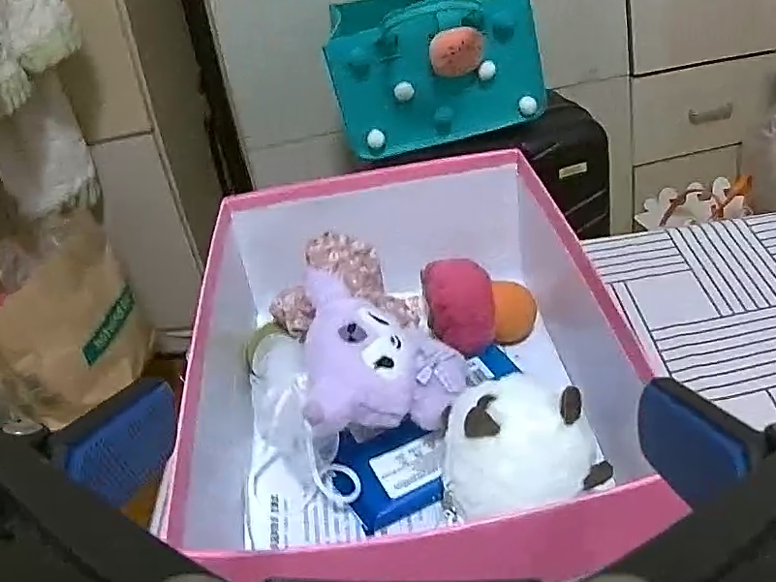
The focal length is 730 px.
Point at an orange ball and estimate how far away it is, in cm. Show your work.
Pixel: (512, 301)
Edges: (514, 282), (517, 343)
Size in pixels = sqrt((517 - 514)^2 + (343 - 282)^2) = 61 px
Physical size ≈ 3.9 cm
Distance from the camera = focal length * physical size / size in pixels = 730 * 3.9 / 61 = 46.7 cm
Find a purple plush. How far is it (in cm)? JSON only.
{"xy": [372, 371], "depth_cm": 34.2}
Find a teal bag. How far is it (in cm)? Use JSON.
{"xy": [475, 26], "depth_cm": 94.6}
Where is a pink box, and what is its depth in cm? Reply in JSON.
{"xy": [485, 209], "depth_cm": 48.2}
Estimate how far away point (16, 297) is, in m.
0.98
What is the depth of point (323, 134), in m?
1.19
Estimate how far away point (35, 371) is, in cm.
100.9
